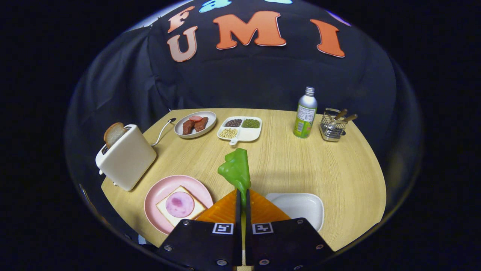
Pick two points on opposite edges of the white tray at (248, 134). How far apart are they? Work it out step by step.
Real size: about 16.6 cm
Edges: (217, 131), (261, 129)
Apparent size = sqrt((261 - 217)^2 + (131 - 129)^2) = 44 px
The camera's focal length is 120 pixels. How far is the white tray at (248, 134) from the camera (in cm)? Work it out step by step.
Depth = focal length * real size / apparent size = 120 * 16.6 / 44 = 45.3 cm
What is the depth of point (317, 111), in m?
0.589
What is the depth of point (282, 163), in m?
0.332
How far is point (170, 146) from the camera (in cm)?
43.8
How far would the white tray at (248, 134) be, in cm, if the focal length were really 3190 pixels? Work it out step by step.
Depth = focal length * real size / apparent size = 3190 * 16.6 / 44 = 1203.5 cm
